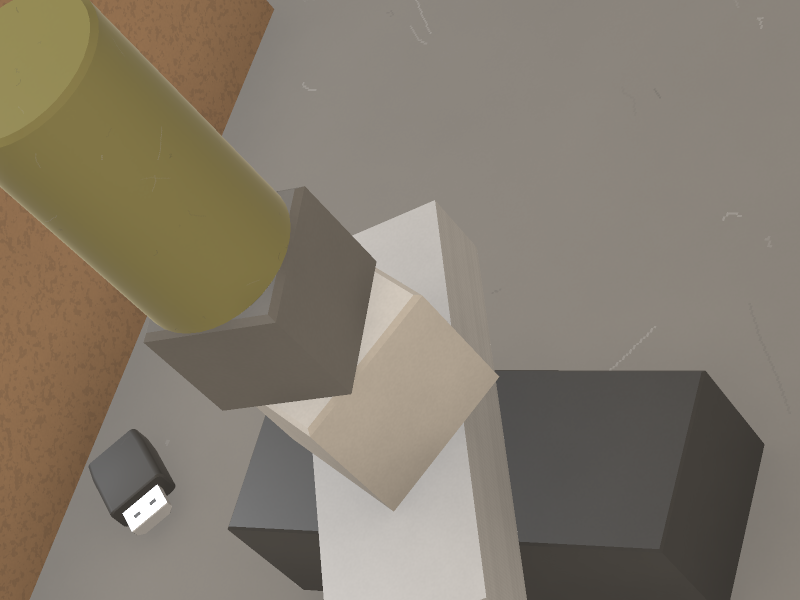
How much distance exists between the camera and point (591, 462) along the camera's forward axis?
1.792 ft

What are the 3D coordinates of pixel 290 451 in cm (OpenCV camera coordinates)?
(-3.0, 4.1, 59.8)

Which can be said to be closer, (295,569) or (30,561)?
(295,569)

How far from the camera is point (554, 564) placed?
55.0cm

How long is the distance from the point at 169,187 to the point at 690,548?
166 mm

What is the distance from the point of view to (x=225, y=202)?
1.536 feet

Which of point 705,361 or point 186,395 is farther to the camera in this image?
point 186,395

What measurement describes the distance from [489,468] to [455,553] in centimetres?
3.1

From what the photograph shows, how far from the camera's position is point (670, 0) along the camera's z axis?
67.3 centimetres

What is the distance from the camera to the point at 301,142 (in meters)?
0.724

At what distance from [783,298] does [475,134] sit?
132mm

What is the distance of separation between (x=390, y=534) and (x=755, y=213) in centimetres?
15.3

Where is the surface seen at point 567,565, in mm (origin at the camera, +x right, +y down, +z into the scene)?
(42, 66, 548)

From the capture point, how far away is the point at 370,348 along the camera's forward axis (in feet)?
1.675

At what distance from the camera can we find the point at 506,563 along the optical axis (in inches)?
20.91

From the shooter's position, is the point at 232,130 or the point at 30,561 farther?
the point at 232,130

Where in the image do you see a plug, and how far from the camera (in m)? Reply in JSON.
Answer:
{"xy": [133, 482], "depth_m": 0.667}

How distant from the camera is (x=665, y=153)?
0.642m
